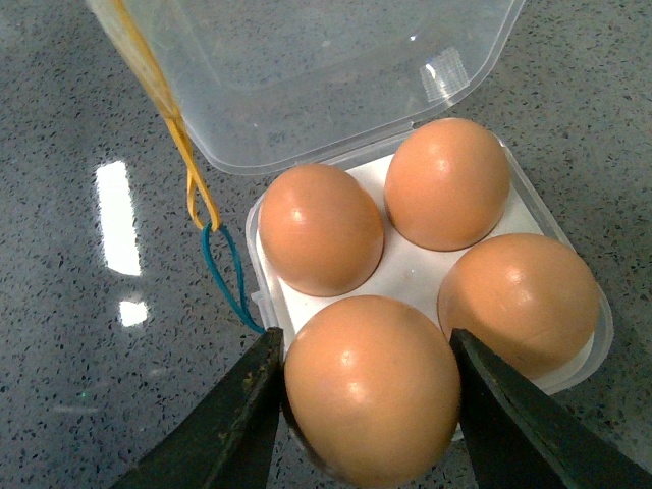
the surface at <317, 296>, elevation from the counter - 3.2 cm.
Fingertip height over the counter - 5.8 cm.
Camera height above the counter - 15.9 cm.
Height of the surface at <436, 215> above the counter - 4.8 cm.
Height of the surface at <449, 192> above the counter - 5.5 cm.
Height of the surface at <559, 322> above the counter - 5.6 cm.
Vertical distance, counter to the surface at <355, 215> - 5.2 cm.
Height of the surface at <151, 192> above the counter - 0.0 cm.
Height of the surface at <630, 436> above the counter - 0.0 cm.
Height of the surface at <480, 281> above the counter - 5.4 cm.
